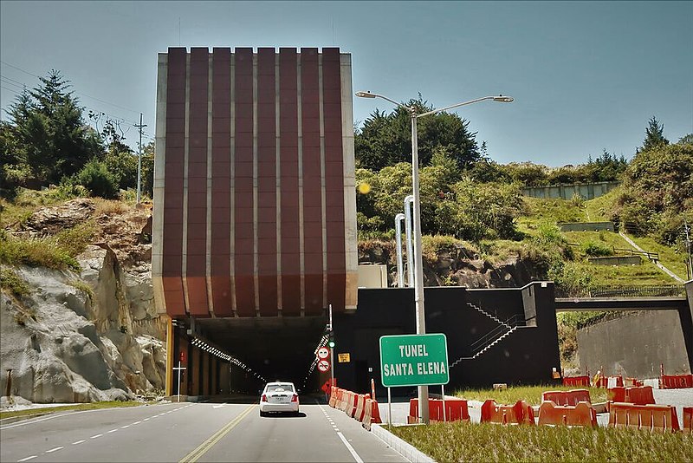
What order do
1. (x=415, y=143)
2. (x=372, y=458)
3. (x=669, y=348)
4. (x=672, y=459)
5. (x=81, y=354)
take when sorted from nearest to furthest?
(x=672, y=459) → (x=372, y=458) → (x=415, y=143) → (x=81, y=354) → (x=669, y=348)

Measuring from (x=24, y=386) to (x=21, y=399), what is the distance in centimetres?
127

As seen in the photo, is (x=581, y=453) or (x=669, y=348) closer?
(x=581, y=453)

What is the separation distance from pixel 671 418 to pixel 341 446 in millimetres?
8048

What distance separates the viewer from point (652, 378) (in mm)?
53062

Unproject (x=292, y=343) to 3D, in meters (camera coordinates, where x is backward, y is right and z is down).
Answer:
(-73.44, -6.02, 12.48)

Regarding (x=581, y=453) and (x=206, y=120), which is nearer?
(x=581, y=453)

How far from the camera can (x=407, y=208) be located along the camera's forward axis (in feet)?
189

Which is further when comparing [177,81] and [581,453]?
[177,81]

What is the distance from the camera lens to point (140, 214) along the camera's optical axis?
2972 inches

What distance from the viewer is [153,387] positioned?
62562 mm

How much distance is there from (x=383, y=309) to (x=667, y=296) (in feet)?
77.8

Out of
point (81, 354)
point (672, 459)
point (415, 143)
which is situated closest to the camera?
point (672, 459)

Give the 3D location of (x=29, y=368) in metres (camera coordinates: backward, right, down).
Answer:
(-38.53, -18.53, 8.01)

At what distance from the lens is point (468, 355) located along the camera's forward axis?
5097 cm

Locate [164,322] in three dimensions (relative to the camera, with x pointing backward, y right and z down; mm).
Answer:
(-70062, -19355, 9700)

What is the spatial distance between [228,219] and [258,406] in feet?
47.6

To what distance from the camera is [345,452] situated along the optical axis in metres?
15.5

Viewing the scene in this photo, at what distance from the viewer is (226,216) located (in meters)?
49.8

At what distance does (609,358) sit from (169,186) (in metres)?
40.7

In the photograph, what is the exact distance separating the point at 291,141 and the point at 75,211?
3169cm

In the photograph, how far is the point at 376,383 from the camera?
5147 centimetres

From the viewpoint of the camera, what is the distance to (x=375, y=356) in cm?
5131
